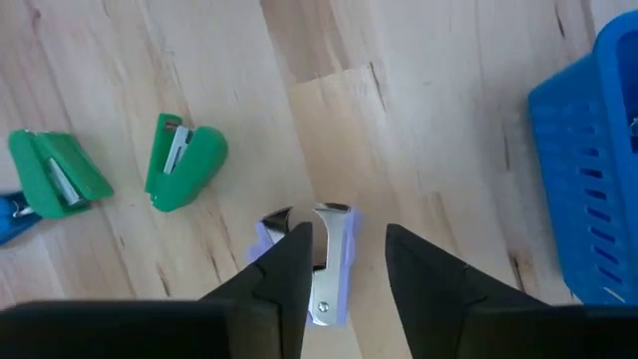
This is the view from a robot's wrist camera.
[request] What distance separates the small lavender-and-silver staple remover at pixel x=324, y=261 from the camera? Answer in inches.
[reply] Depth: 5.6 in.
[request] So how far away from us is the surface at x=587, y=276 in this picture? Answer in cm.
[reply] The camera is 11.9 cm from the surface at x=587, y=276.
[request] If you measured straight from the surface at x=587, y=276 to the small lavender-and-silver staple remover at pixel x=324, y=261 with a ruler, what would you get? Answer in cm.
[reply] Looks like 10.0 cm.
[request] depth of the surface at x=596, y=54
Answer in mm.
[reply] It's about 82 mm away.
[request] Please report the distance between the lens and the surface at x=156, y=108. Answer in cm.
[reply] 14.4 cm or so.
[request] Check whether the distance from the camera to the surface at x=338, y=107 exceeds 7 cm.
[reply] yes
